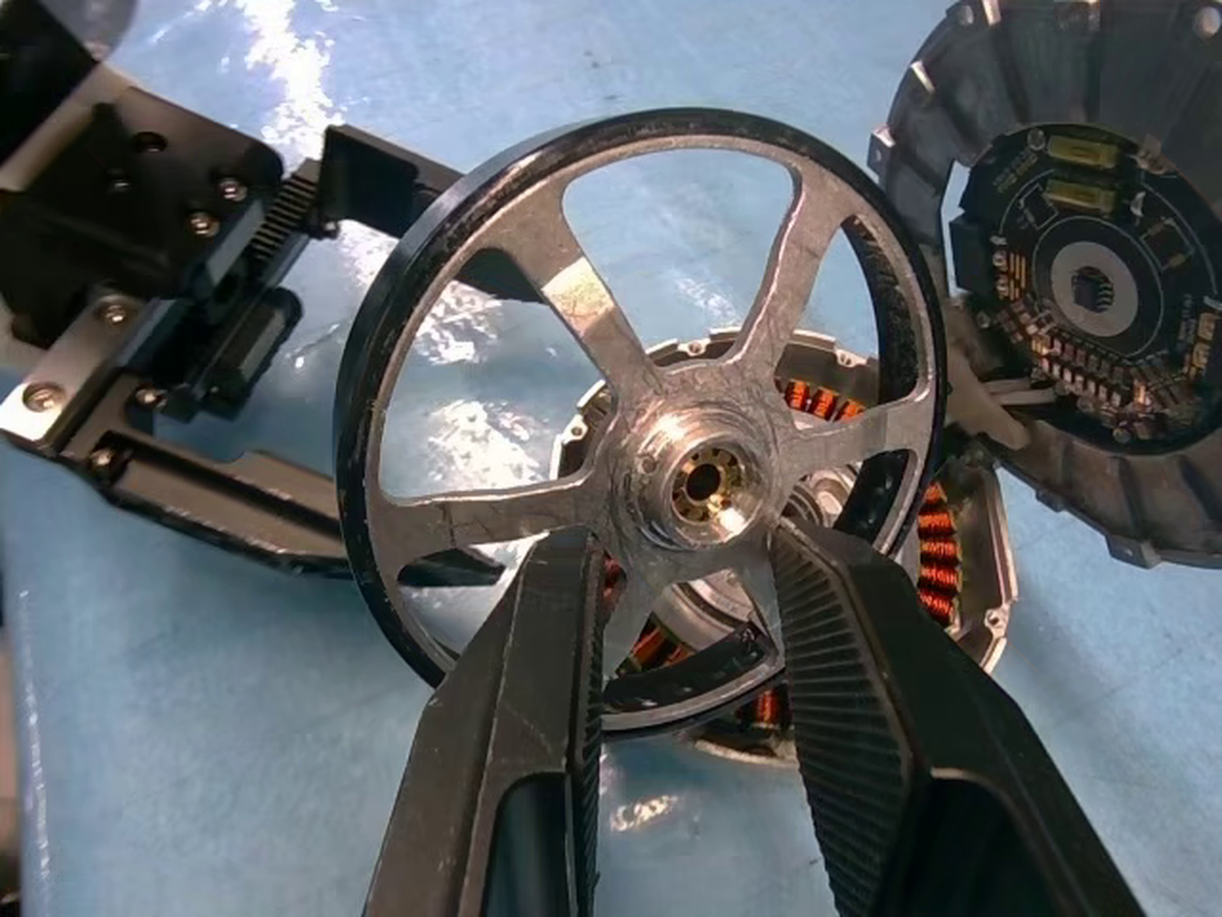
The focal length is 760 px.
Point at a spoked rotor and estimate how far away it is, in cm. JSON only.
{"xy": [697, 457], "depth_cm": 10.0}
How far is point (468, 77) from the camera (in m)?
0.272
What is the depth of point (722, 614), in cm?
12.7
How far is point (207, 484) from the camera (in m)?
0.135
